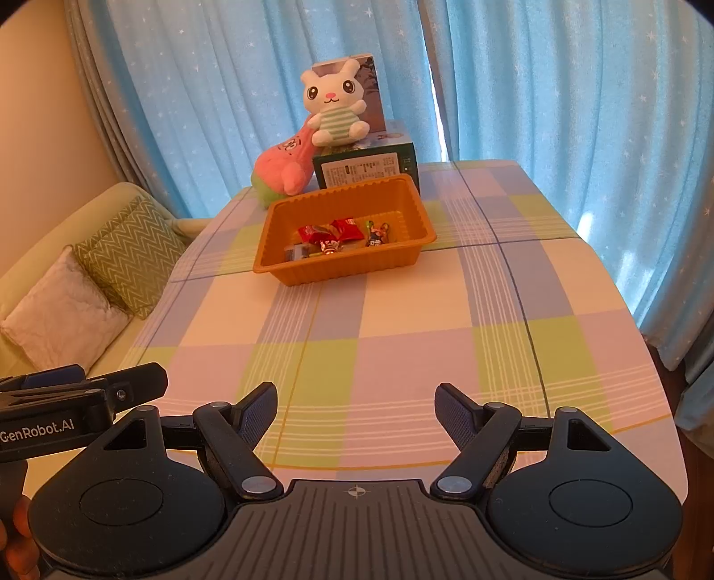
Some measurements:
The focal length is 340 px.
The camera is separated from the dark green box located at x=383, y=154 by 23.2 inches.
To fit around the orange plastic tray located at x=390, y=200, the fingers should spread 10.5 inches.
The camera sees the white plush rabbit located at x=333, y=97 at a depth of 21.5 inches.
